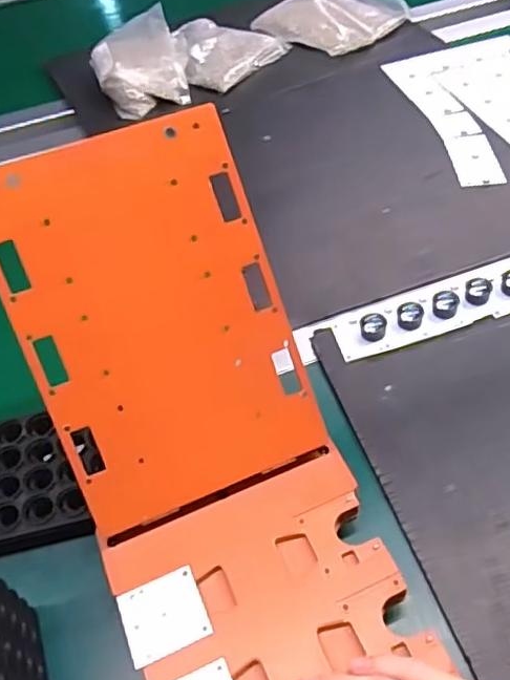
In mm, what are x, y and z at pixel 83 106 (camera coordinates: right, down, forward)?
(-225, -307, 843)

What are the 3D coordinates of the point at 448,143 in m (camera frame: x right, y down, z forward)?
(0.214, -0.218, 0.696)

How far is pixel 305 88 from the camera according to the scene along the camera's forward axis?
786 mm

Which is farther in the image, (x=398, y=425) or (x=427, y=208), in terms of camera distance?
(x=427, y=208)

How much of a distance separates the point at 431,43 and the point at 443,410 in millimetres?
605

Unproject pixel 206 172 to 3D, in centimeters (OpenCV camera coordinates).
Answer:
(-3.0, -10.4, 39.7)

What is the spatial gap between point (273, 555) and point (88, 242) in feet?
0.734

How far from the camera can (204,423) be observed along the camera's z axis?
0.410 m

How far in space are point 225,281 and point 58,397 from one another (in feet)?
0.410

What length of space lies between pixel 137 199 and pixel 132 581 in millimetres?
236

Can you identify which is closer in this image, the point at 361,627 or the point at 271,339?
the point at 361,627

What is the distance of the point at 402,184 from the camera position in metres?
0.662

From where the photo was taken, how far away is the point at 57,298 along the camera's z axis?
0.384 m

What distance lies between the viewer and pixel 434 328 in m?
0.528

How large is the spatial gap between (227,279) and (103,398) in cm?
10.7

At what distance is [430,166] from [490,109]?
131 millimetres

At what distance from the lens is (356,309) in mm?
547

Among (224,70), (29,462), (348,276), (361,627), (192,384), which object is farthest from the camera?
(224,70)

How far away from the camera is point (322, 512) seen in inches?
16.02

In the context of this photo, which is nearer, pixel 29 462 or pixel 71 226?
pixel 71 226

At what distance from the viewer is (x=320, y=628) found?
0.362 meters

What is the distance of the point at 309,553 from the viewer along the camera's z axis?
0.391 meters

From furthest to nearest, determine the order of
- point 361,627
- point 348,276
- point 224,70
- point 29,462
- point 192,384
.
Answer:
point 224,70 → point 348,276 → point 29,462 → point 192,384 → point 361,627
